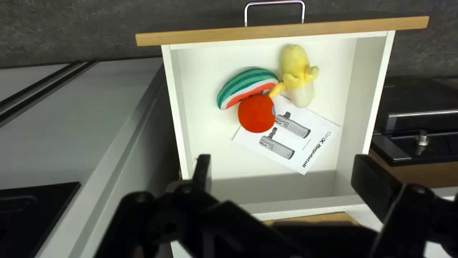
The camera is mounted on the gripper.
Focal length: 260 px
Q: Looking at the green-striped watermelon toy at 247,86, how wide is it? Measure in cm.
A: Something like 5.0 cm.
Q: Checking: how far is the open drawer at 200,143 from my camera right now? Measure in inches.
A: It's 24.6 in away.
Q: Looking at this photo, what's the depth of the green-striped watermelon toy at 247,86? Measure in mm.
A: I'd estimate 512 mm.
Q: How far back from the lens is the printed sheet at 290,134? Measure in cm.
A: About 62.5 cm.
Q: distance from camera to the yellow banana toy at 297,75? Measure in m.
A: Depth: 0.510 m.
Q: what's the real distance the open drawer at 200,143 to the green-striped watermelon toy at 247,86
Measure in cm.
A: About 19.3 cm, straight-line.
